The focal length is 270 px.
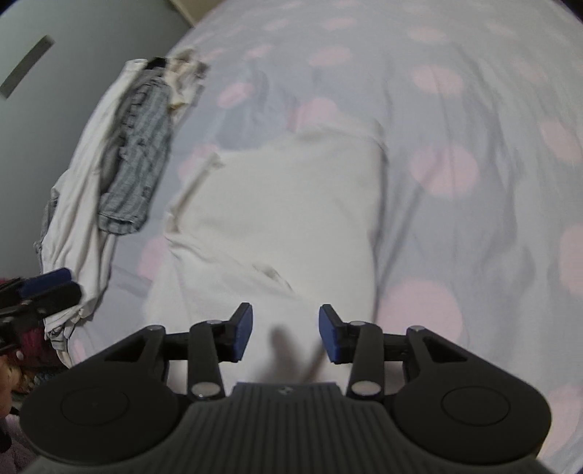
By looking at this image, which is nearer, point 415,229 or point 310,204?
point 415,229

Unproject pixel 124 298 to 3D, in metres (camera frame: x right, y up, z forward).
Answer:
(-0.230, -0.075, 0.326)

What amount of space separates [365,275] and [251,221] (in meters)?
0.12

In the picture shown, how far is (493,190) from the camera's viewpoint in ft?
0.59

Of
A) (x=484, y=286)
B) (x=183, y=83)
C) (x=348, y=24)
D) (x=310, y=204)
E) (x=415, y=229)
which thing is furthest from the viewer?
(x=183, y=83)

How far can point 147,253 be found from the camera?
1.098ft

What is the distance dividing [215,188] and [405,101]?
0.24 meters

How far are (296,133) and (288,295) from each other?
19.0cm

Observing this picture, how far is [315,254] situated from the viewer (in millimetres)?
224

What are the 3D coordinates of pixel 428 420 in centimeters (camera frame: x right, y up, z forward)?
(2.9, -3.7, 4.3)

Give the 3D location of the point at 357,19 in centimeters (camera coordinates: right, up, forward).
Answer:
(13.6, 44.7, 38.7)

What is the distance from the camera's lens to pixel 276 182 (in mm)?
270

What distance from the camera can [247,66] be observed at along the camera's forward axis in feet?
1.45

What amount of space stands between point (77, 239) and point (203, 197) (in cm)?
26.2

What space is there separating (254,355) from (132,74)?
56.2 cm

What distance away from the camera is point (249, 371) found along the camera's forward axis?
19.7 centimetres

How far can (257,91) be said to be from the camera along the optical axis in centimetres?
38.2

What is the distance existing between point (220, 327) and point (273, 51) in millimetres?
527

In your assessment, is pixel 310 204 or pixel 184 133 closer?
pixel 310 204

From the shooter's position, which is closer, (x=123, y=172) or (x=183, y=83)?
(x=123, y=172)

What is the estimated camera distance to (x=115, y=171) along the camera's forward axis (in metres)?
0.40

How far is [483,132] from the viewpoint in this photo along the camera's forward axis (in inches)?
8.01

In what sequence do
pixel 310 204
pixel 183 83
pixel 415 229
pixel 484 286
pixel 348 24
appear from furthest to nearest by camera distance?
pixel 183 83, pixel 348 24, pixel 310 204, pixel 415 229, pixel 484 286
